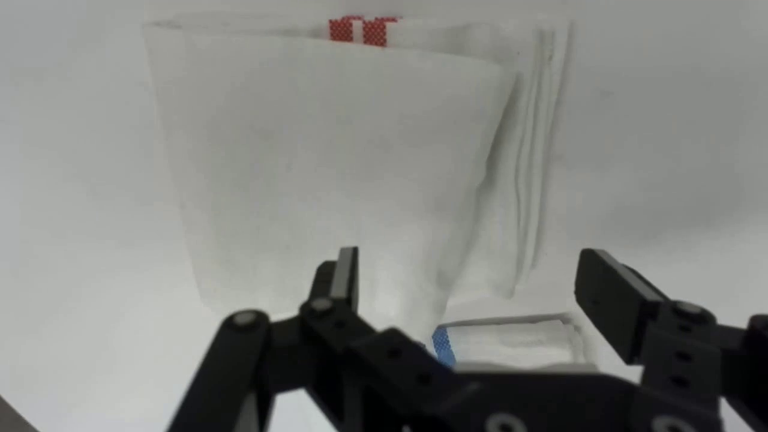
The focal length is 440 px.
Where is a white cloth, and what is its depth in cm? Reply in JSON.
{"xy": [329, 134], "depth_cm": 21.9}
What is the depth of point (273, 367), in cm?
11.0
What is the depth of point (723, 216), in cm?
22.2
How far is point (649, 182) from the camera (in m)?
0.217
